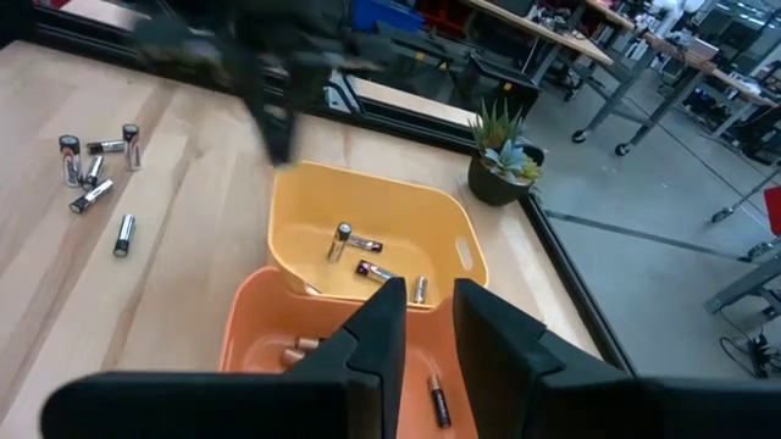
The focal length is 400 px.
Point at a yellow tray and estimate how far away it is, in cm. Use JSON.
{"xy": [403, 214], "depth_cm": 44.4}
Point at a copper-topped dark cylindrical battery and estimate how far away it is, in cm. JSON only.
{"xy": [131, 132], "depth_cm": 37.1}
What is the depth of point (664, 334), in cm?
192.1
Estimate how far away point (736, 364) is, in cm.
196.5
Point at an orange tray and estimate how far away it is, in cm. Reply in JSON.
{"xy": [277, 315], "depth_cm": 31.2}
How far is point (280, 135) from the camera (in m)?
0.291
